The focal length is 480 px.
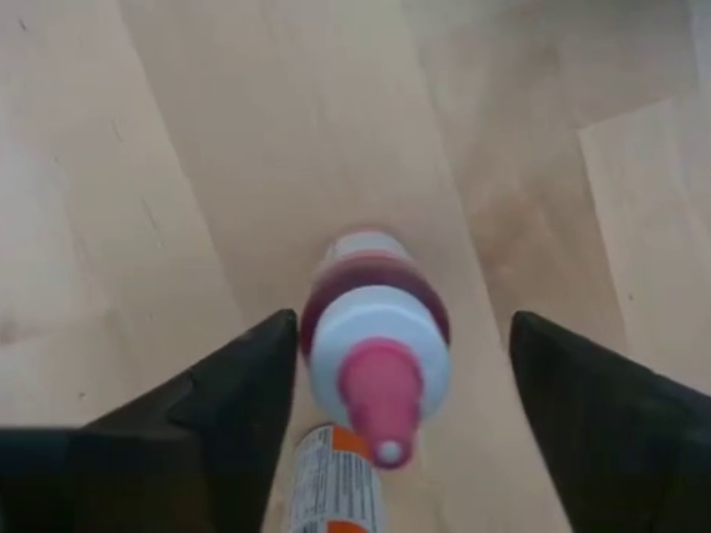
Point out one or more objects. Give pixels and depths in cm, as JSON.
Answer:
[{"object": "small food coloring bottle", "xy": [374, 333], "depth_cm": 8.7}]

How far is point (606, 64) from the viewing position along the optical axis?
0.170 m

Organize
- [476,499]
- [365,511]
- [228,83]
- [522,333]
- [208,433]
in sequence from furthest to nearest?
[476,499] > [228,83] > [365,511] > [522,333] > [208,433]

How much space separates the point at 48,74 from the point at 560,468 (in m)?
0.197

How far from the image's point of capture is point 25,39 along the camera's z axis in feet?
0.544

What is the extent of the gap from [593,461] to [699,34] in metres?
0.170

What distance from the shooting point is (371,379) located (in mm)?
79

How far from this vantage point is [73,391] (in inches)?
7.44

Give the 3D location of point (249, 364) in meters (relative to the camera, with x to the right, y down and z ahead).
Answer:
(-0.017, 0.016, 0.077)

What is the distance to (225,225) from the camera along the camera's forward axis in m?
0.178

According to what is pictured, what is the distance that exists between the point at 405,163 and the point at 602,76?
77 millimetres

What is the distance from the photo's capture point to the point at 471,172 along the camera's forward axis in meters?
0.176

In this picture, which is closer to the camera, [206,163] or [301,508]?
[301,508]

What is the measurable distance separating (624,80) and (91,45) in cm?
19.0

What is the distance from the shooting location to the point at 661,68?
0.170 meters

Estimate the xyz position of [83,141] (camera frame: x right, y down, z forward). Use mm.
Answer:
(-98, -45, 172)

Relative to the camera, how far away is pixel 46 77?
6.62 inches

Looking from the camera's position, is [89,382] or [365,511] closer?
[365,511]
